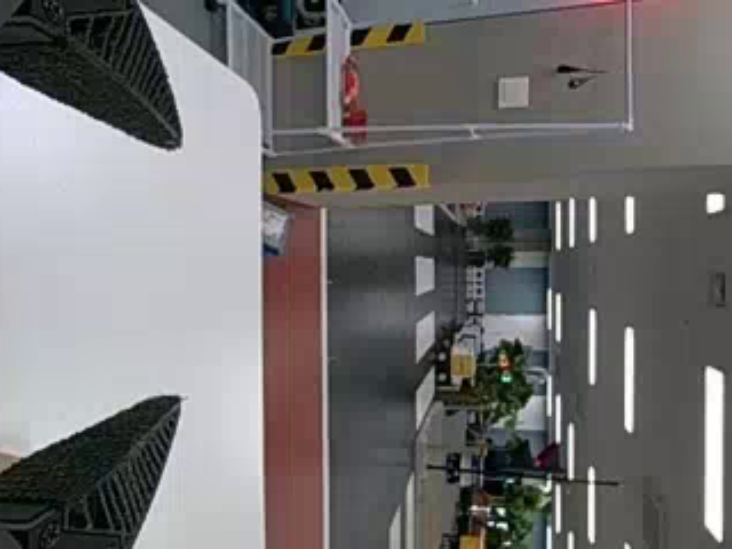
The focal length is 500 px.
I want to know how far the spot at pixel (90, 149) is from the camera.
1) 0.24 m
2) 1.19 m
3) 0.41 m
4) 0.70 m
=> 3
Guess how far the spot at pixel (195, 145) is from the lens.
1) 0.34 m
2) 0.54 m
=> 2
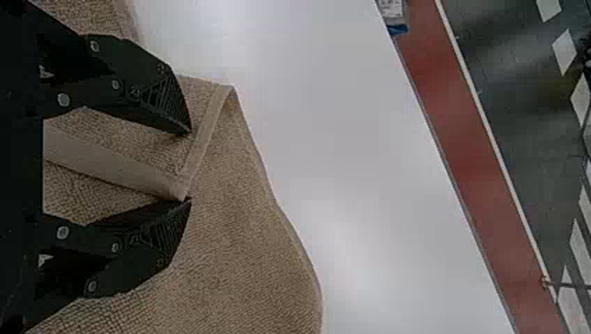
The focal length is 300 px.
I want to know how far the spot at pixel (491, 233) is from the camera.
1) 1.06 m
2) 2.28 m
3) 0.49 m
4) 4.92 m
=> 2
Guess how far the spot at pixel (442, 284) is from the lens.
1) 0.22 m
2) 0.37 m
3) 0.63 m
4) 0.13 m
=> 2
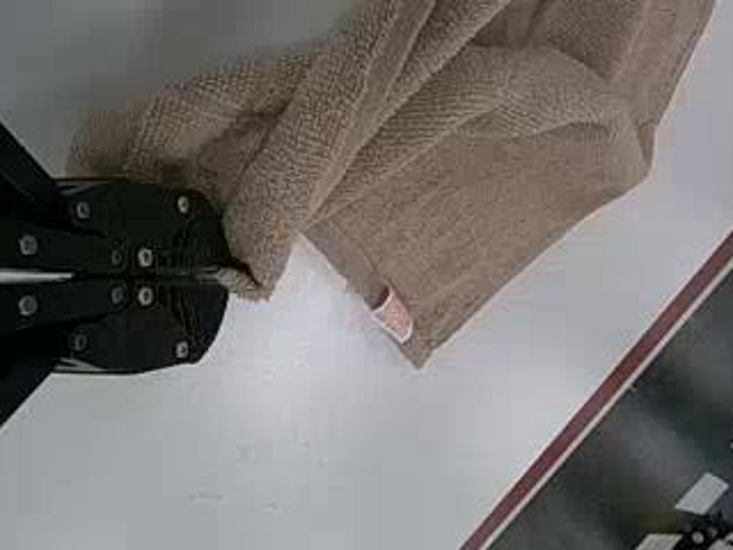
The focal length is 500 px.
I want to know how far the spot at pixel (445, 326) is from the camera.
1) 0.32 m
2) 0.68 m
3) 3.03 m
4) 1.43 m
=> 1
Guess how far the spot at pixel (541, 461) is from the lens.
1) 1.42 m
2) 2.68 m
=> 2
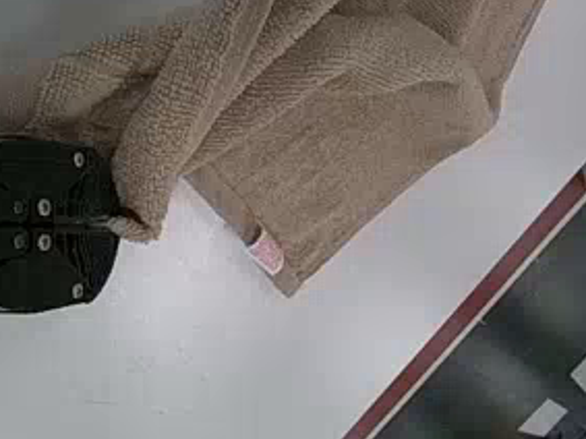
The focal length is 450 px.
I want to know how far the spot at pixel (408, 392) is from the camera.
1) 2.91 m
2) 2.05 m
=> 1
Guess how far the spot at pixel (228, 313) is from the lens.
1) 0.55 m
2) 0.31 m
3) 0.99 m
=> 2
